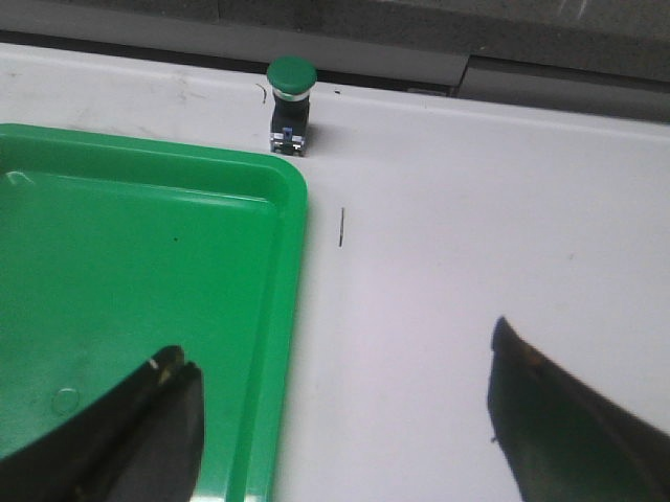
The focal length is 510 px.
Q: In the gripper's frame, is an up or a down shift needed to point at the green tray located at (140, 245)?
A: To aim directly at the green tray located at (140, 245), the end effector must shift, in its own frame, down.
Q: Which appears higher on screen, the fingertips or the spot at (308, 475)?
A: The fingertips are higher in the photo.
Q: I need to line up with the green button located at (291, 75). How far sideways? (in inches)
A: Maybe 1.4 inches left.
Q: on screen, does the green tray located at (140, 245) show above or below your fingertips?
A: The green tray located at (140, 245) appears above the fingertips in the photo.
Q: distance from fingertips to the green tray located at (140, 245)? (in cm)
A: Around 30.1 centimeters to the green tray located at (140, 245).
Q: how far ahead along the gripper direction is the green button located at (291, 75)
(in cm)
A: 31.2 centimeters ahead.
